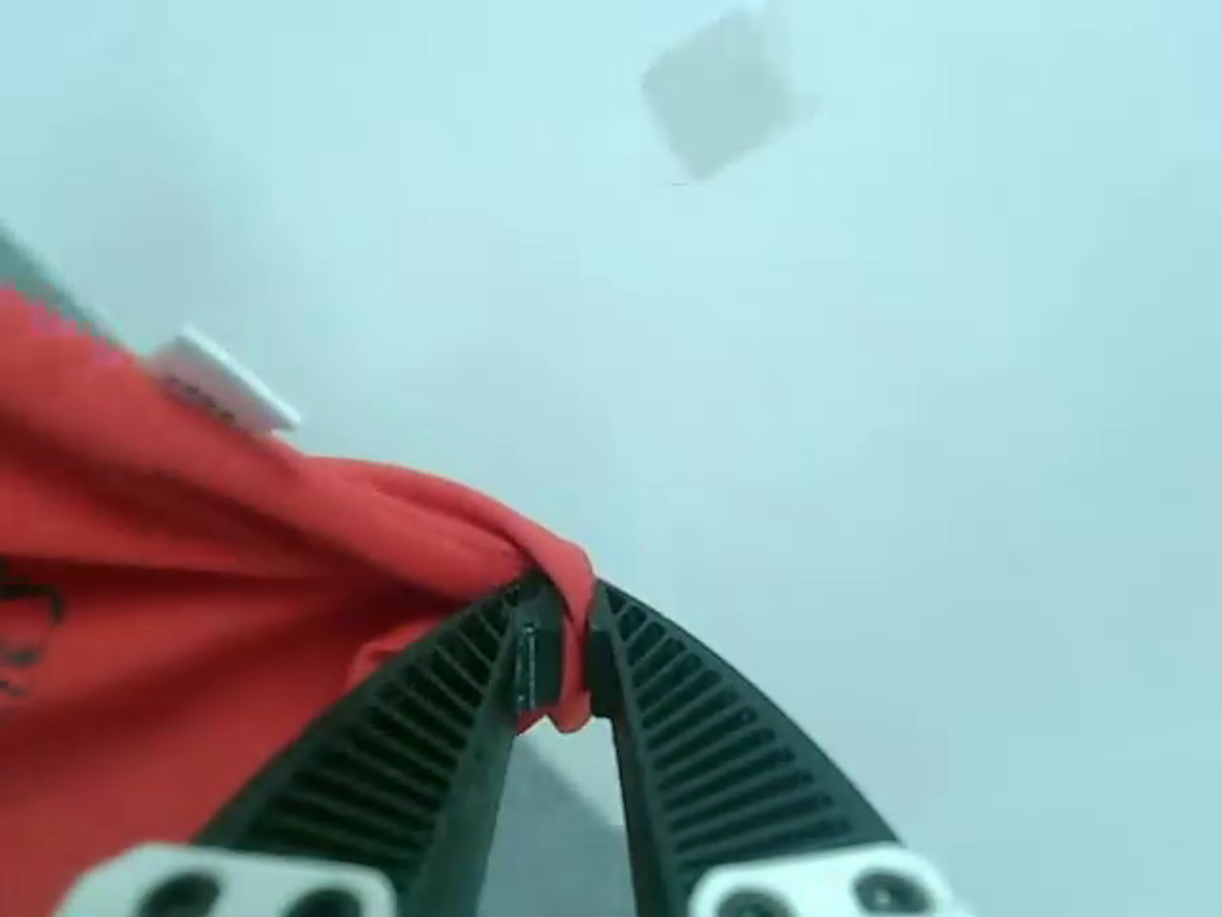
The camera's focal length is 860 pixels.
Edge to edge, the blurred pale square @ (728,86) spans 6.4 centimeters.
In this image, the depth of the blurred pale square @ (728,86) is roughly 42.3 centimeters.
